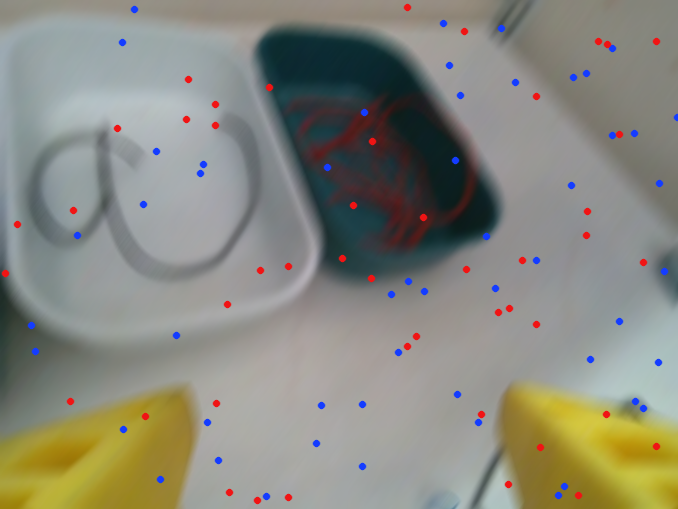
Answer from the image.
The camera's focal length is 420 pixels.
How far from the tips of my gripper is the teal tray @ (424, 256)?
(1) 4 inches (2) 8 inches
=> 2
